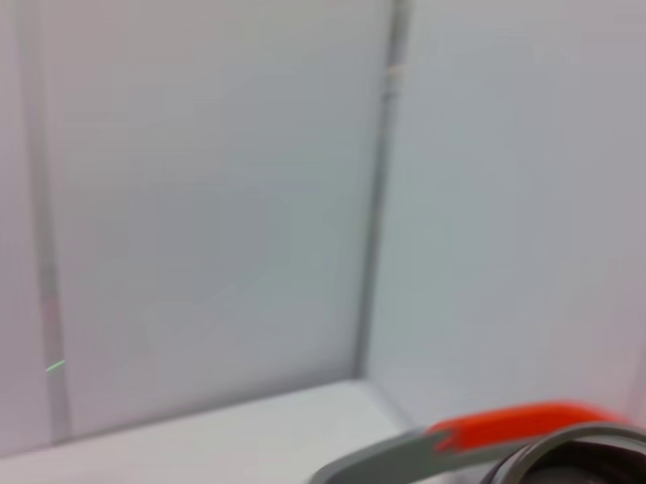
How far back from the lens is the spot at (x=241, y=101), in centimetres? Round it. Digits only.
67
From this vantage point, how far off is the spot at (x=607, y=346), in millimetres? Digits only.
492
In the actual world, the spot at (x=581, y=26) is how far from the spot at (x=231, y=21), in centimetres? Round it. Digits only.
34
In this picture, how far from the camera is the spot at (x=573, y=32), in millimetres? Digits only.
503
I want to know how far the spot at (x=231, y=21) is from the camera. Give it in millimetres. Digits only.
639
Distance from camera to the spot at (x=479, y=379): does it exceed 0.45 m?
Yes.
